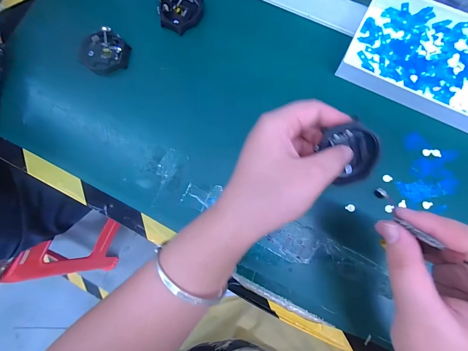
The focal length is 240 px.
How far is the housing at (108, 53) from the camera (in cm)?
27.8
